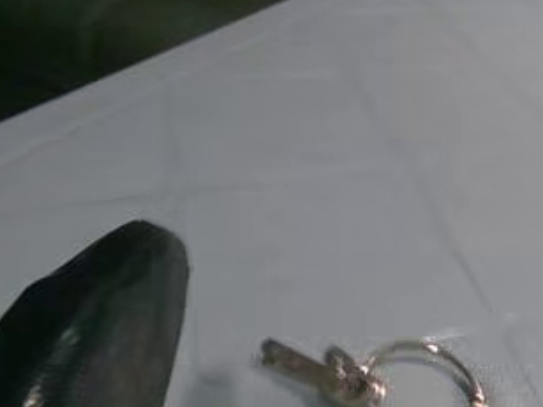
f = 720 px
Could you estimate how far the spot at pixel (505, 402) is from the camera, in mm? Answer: 236
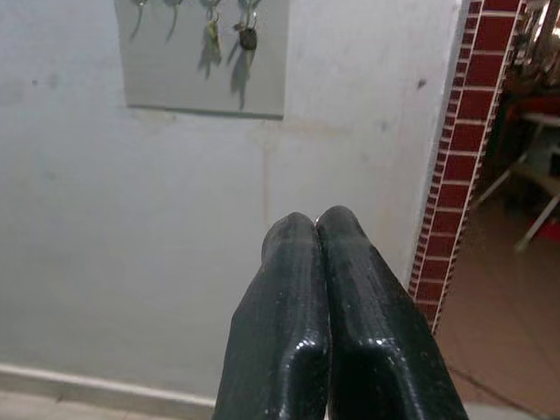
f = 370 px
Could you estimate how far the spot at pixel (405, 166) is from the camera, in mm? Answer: 675
